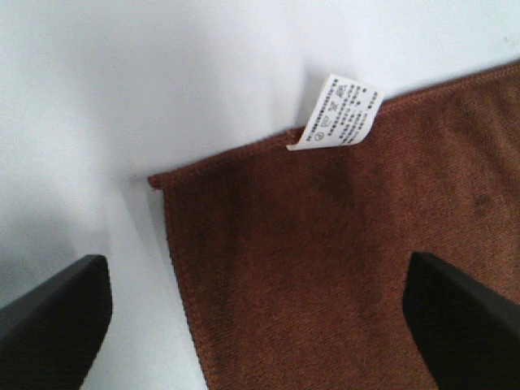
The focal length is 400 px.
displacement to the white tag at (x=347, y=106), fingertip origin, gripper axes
right 35 mm, then up 44 mm, then forward 51 mm

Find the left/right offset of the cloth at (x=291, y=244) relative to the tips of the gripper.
right 14 mm

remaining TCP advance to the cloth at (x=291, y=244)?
43 mm

